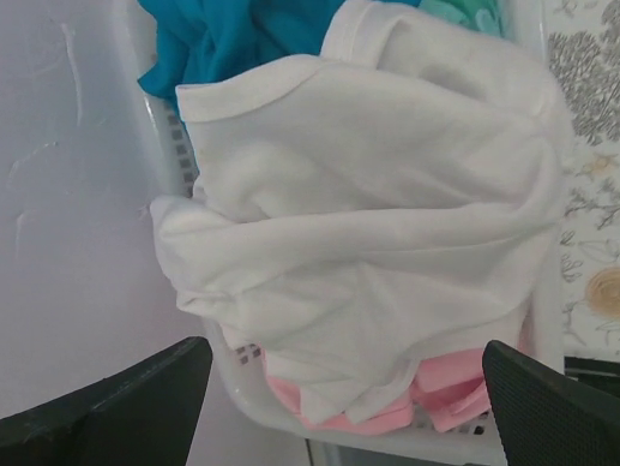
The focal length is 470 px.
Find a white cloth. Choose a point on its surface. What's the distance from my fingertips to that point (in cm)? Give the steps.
Where the fingertips would meet: pixel (343, 344), depth ≈ 14.9 cm
White cloth: pixel (366, 232), depth ≈ 21.8 cm
Forward = object depth − fingertip depth = 21.8 − 14.9 = 6.9 cm
Right of the fingertips ≈ 1.0 cm
Down from the fingertips ≈ -4.3 cm
Straight-line distance = √(forward² + right² + down²) = √(6.9² + 1.0² + (-4.3)²) = 8.2 cm
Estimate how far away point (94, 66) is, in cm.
30.0
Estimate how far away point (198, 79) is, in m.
0.28
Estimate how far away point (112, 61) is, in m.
0.31
